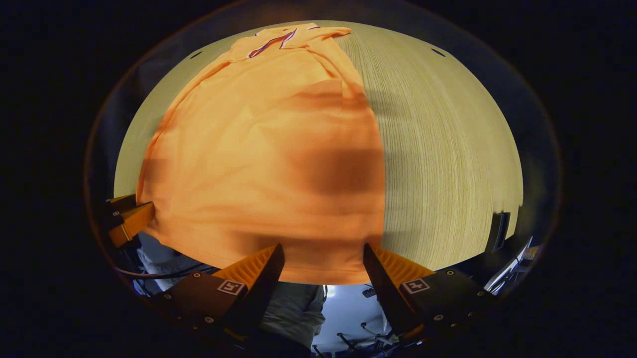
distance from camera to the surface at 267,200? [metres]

~0.136 m

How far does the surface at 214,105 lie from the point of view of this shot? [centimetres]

~14.8 cm

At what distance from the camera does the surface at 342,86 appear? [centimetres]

~14.7 cm

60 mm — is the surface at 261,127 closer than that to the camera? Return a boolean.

false

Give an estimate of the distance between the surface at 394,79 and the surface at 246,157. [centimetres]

~22.4 cm

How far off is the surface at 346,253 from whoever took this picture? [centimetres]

~13.1 cm

